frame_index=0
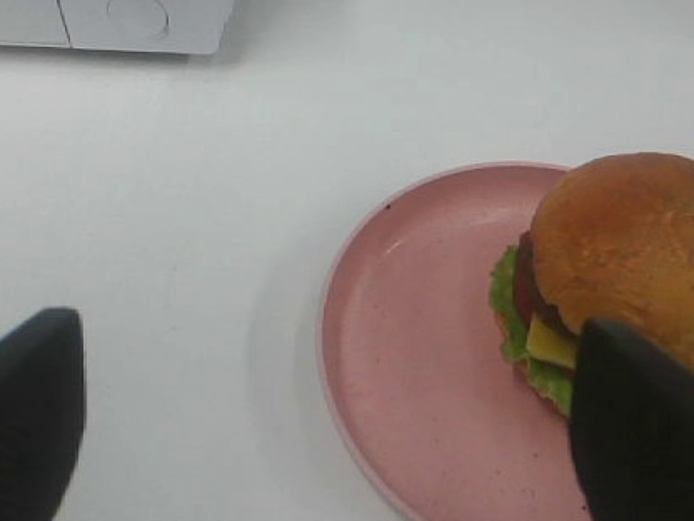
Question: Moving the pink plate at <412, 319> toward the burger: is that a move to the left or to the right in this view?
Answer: Right

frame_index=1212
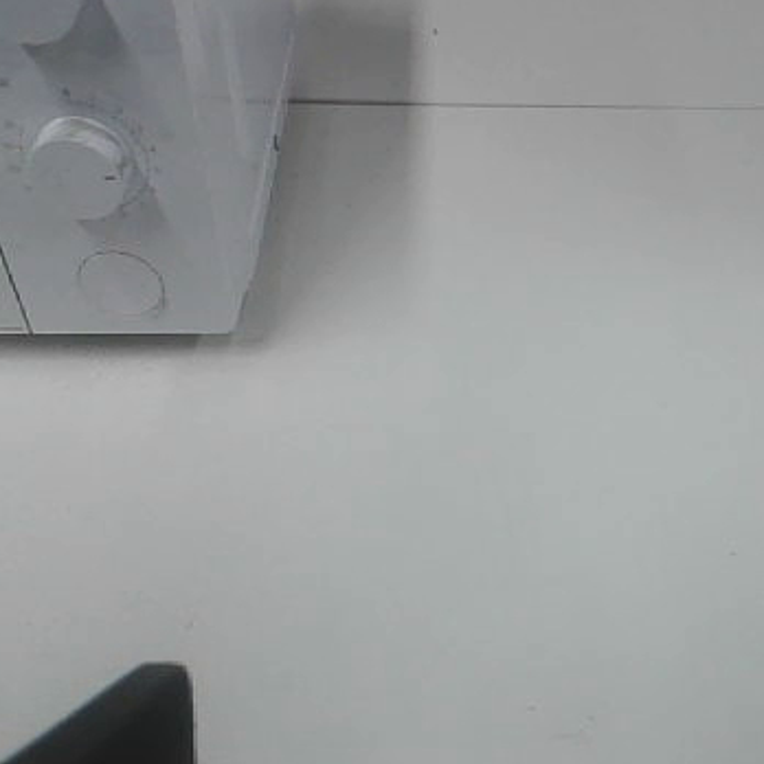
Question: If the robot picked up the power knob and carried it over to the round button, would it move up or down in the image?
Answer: Down

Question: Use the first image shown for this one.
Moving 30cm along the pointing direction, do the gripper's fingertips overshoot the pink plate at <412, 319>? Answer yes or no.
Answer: Yes

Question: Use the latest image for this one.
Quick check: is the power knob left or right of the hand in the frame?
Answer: Left

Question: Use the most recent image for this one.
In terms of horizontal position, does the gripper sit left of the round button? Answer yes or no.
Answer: No

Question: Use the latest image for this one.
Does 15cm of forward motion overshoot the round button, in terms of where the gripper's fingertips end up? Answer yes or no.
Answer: No

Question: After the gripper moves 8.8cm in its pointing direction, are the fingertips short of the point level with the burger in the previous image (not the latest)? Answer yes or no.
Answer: Yes

